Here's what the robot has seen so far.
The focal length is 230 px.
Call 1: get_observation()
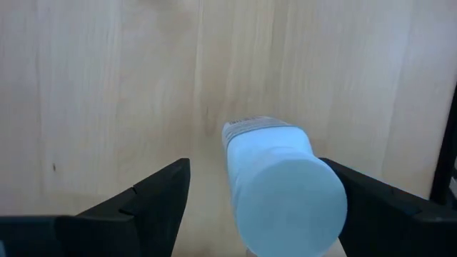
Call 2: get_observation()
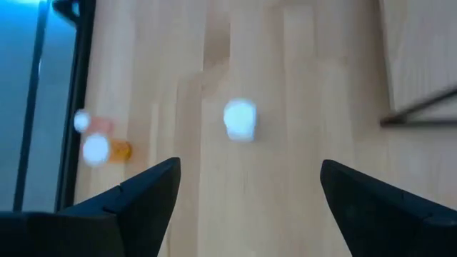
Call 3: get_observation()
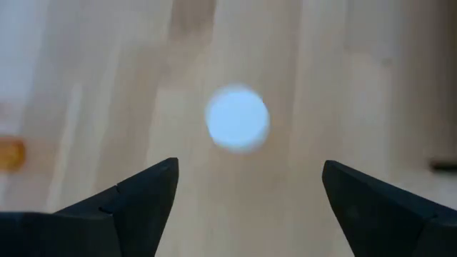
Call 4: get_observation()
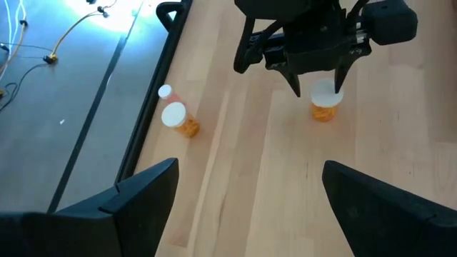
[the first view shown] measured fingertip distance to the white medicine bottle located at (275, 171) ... 1.6 inches
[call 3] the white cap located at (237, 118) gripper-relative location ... left by 0.2 inches, up by 0.3 inches, forward by 2.5 inches
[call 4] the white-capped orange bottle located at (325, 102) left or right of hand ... right
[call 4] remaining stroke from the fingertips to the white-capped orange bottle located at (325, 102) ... 8.7 inches
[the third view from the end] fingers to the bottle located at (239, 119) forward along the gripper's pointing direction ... 7.4 inches
